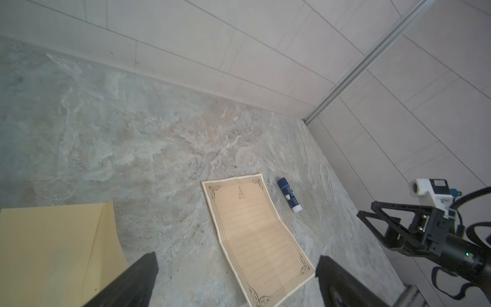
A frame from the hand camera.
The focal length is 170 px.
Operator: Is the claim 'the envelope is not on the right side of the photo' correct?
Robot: yes
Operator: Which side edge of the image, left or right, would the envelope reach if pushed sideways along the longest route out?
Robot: right
